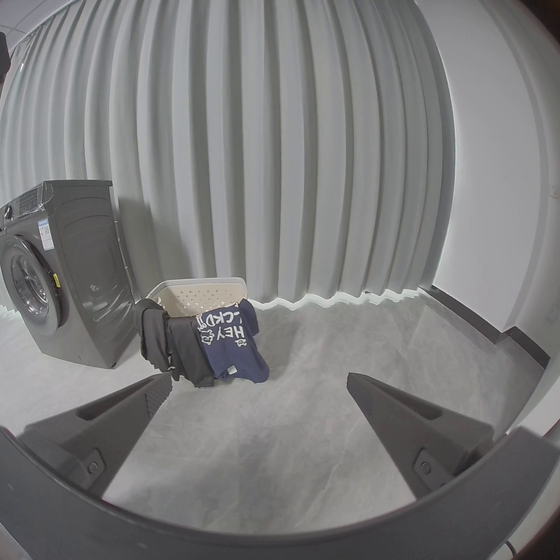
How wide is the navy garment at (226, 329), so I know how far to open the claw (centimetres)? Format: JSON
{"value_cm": 16.6}

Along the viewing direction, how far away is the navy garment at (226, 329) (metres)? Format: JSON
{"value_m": 0.576}

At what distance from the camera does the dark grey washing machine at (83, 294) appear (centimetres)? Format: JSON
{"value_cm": 59.7}

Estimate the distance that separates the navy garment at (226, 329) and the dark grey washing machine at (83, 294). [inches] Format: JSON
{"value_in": 23.9}

